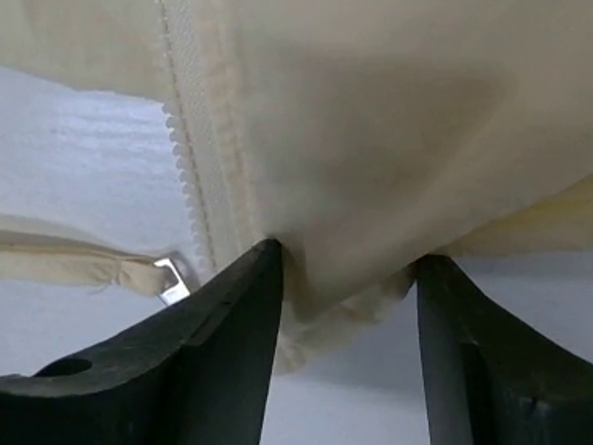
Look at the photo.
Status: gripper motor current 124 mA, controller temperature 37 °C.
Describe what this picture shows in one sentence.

Two black gripper fingers are pinching a piece of beige fabric with a zipper along its edge, above a pale surface.

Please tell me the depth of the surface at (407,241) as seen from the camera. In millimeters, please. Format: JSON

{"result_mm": 135}

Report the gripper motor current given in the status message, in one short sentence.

The gripper motor current is 124 mA.

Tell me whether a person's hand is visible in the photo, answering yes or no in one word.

No

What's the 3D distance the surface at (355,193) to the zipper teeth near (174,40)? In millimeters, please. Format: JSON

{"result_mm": 49}

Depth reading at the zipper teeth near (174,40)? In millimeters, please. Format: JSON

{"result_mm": 126}

